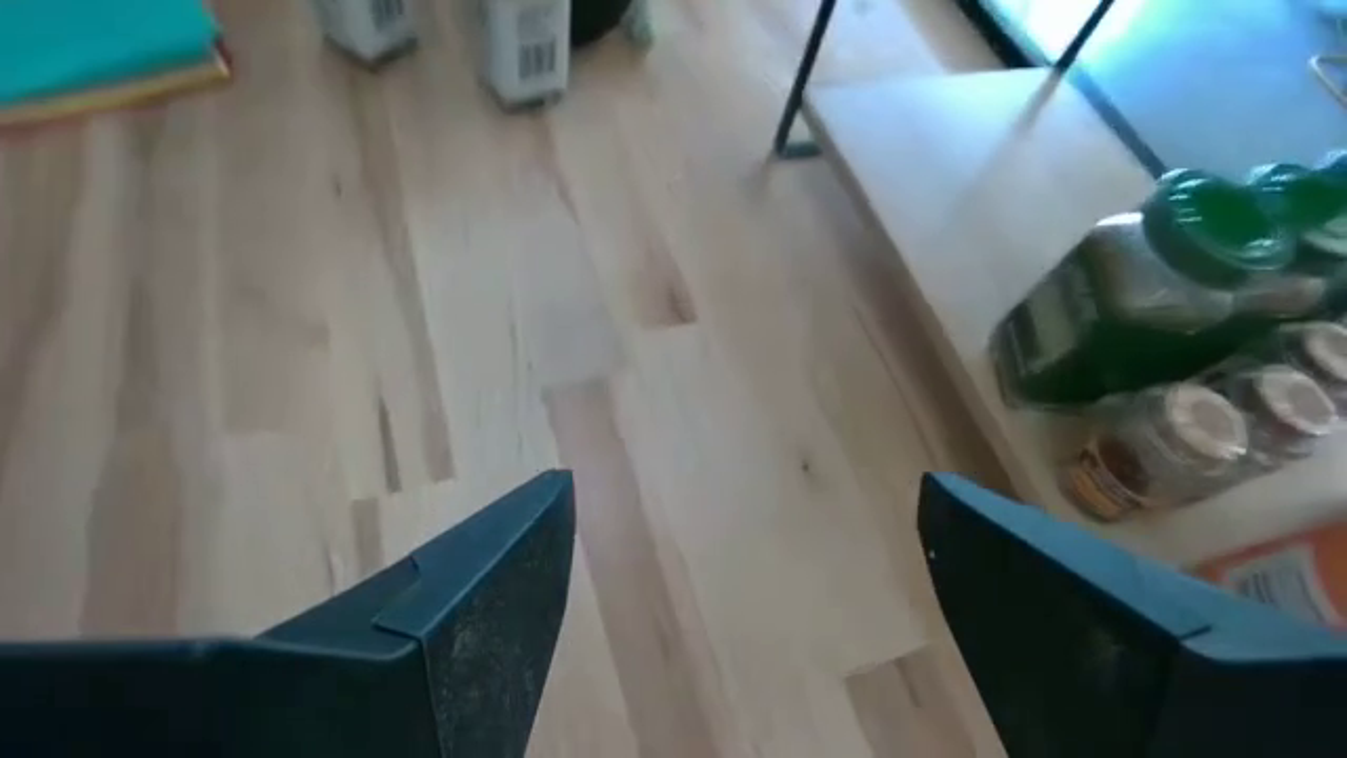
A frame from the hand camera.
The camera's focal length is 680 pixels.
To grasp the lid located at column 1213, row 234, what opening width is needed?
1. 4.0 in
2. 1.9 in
2
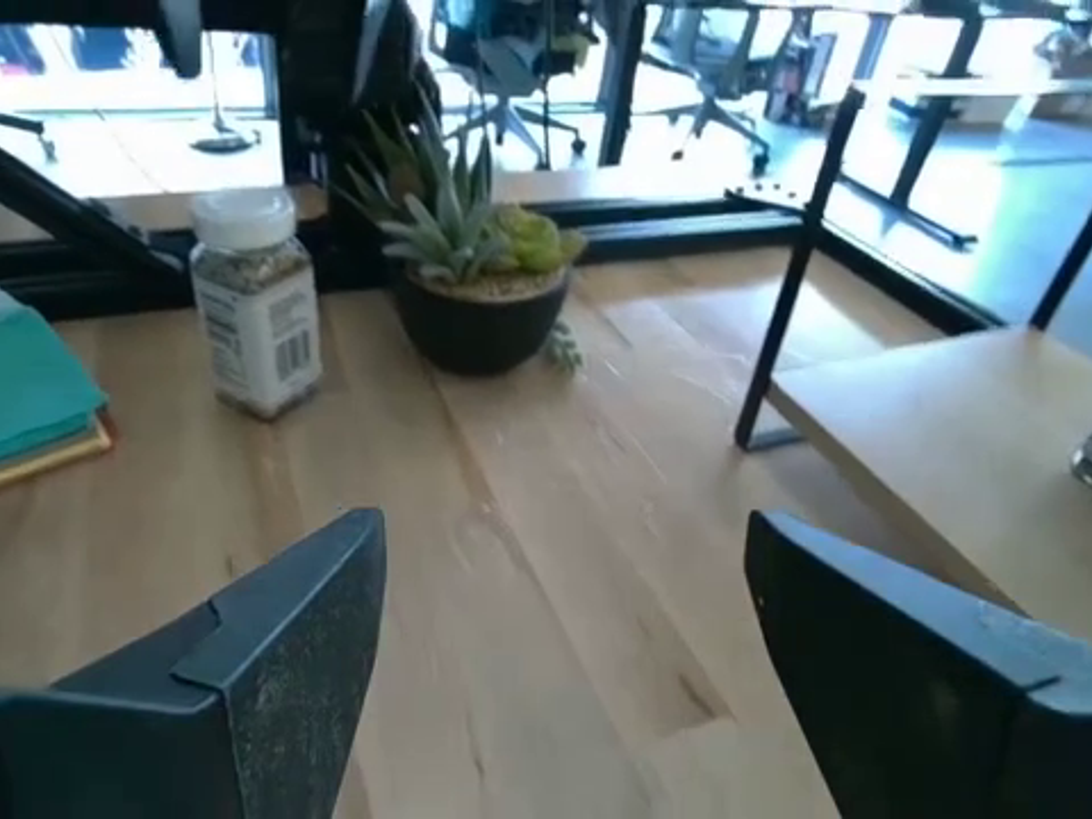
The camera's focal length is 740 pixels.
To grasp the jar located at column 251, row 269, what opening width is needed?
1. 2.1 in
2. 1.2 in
1
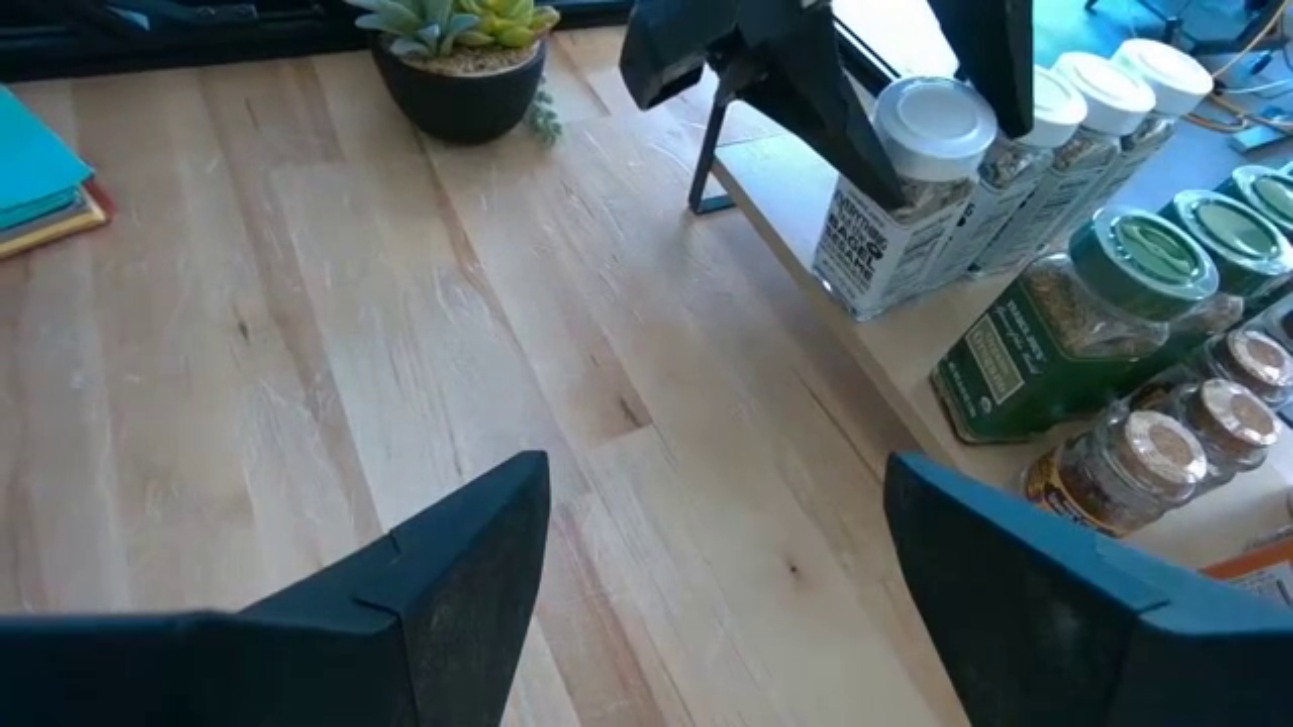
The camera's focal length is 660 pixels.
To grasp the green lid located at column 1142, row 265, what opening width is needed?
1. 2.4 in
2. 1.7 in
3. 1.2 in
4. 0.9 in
2
